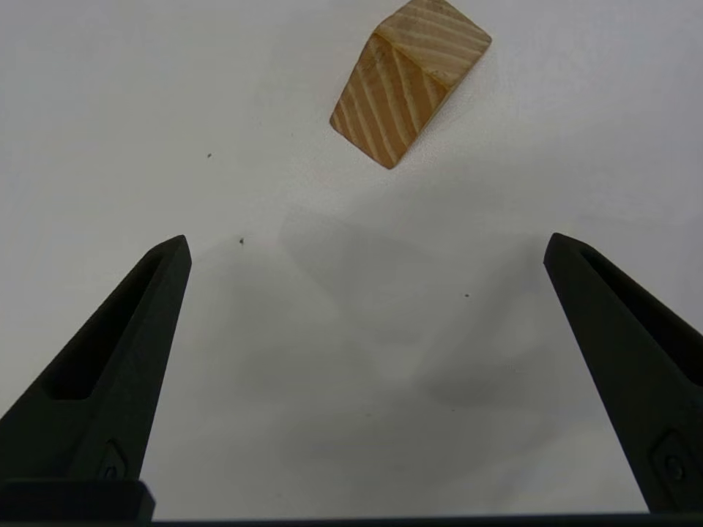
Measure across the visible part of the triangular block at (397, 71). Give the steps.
True span ~ 2.6 cm
Edges: (364, 45), (441, 105)
Span in pixels = sqrt((441 - 364)**2 + (105 - 45)**2) = 98 px
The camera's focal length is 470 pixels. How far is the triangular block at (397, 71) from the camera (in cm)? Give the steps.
Depth = focal length * true span / span in pixels = 470 * 2.6 / 98 = 12.5 cm
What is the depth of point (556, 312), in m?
0.148
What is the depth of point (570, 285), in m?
0.110
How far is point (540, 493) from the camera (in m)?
0.156
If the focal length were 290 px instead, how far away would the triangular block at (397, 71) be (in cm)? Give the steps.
Depth = focal length * true span / span in pixels = 290 * 2.6 / 98 = 7.7 cm
